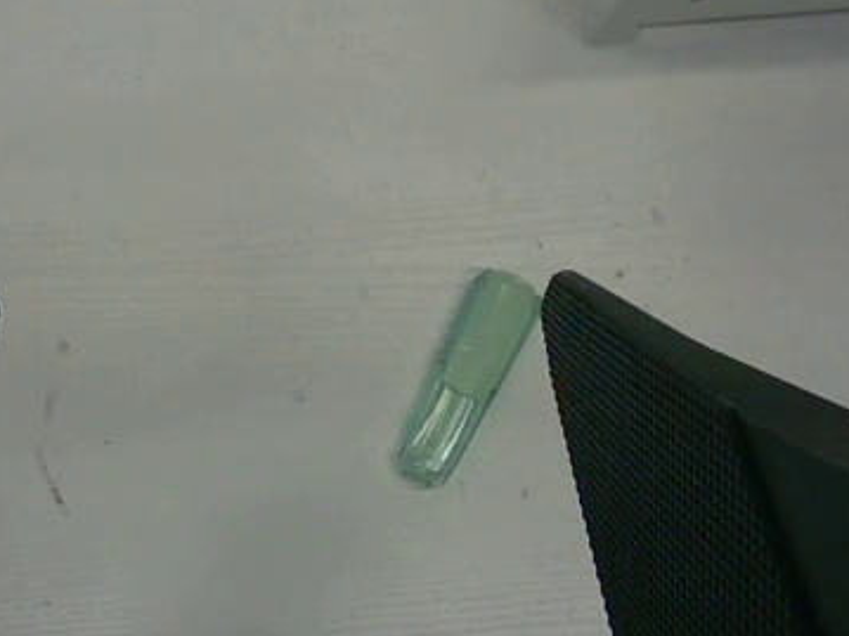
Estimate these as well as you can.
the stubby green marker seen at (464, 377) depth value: 13.5 inches
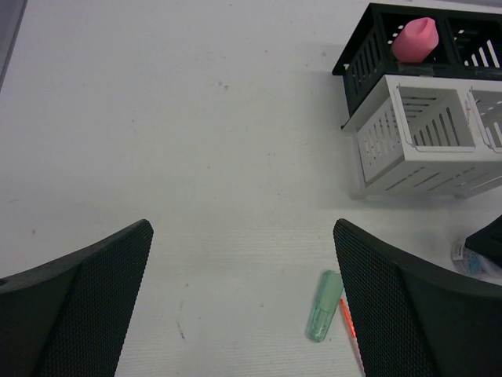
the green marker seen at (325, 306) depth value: 14.4 inches
